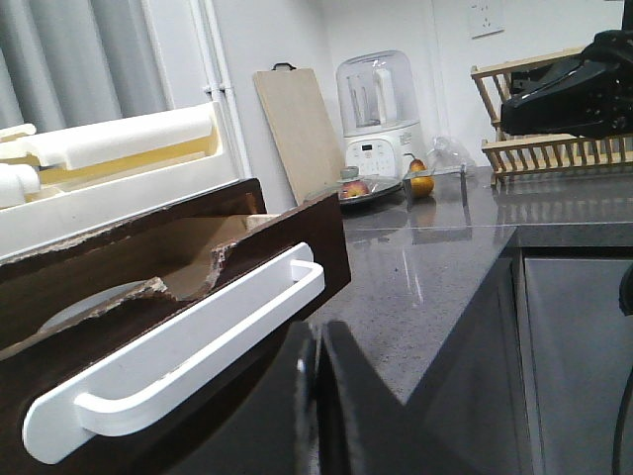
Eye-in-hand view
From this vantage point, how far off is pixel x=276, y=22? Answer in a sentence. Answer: Measured from the camera, pixel x=276, y=22 is 1.353 m away.
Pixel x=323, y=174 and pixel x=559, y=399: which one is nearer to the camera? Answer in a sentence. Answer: In the depth comparison of pixel x=323, y=174 and pixel x=559, y=399, the closer one is pixel x=559, y=399.
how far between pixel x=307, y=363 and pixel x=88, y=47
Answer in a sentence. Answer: The actual distance between pixel x=307, y=363 and pixel x=88, y=47 is close to 0.963 m.
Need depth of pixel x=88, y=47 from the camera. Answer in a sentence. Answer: In camera coordinates, pixel x=88, y=47 has a depth of 0.894 m.
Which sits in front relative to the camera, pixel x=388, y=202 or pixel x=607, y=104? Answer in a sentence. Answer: From the camera's viewpoint, the closer of pixel x=388, y=202 and pixel x=607, y=104 is pixel x=607, y=104.
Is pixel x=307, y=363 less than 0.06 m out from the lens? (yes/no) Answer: No
